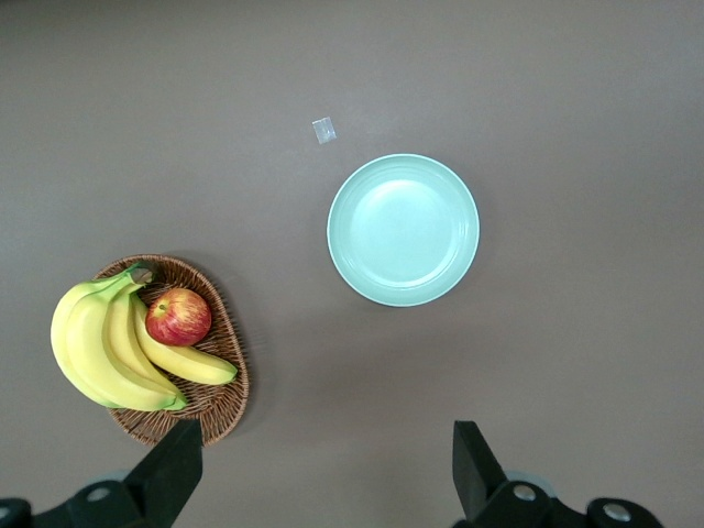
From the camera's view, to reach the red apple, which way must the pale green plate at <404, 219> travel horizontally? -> left
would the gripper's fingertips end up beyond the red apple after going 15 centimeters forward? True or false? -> false
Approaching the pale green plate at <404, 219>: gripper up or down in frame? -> up
